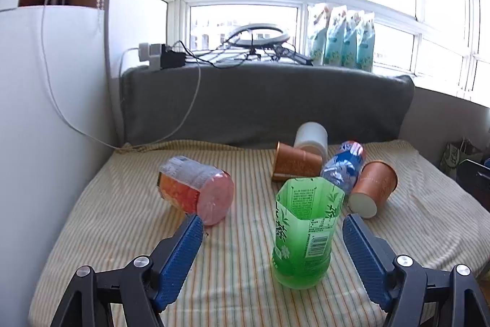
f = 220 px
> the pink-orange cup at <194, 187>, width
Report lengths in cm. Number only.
7.2
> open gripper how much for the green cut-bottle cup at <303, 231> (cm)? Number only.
5.4
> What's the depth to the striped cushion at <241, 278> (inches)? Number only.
9.0
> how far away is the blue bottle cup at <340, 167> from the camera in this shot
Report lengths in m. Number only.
0.348
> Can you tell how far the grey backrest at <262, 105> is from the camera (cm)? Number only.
53.2
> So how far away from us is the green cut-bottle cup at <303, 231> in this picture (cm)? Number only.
17.2
